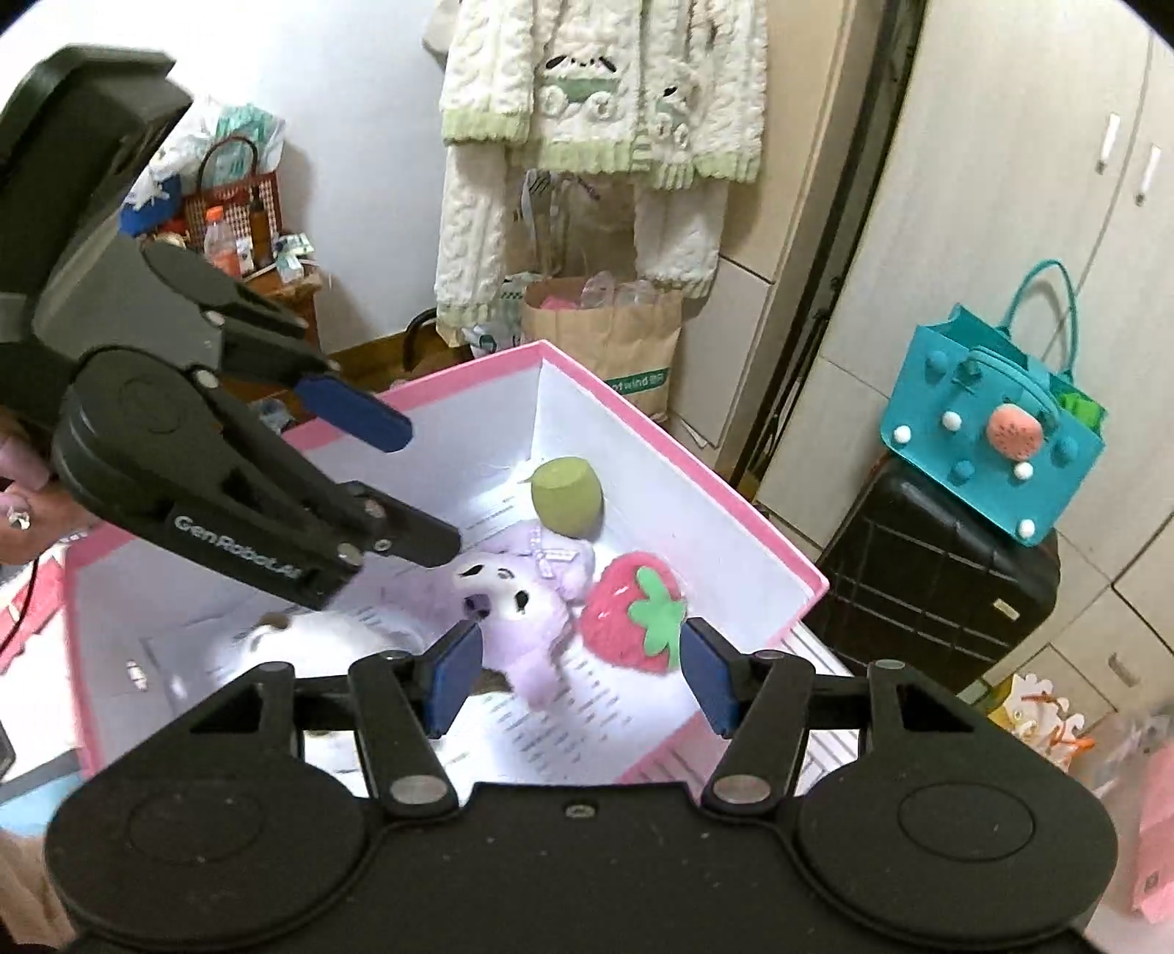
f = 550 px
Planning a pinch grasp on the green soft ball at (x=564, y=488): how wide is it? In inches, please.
approximately 1.6 in
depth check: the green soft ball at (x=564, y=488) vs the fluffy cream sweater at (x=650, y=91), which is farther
the fluffy cream sweater
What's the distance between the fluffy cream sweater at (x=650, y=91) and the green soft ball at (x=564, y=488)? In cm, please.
approximately 74.2 cm
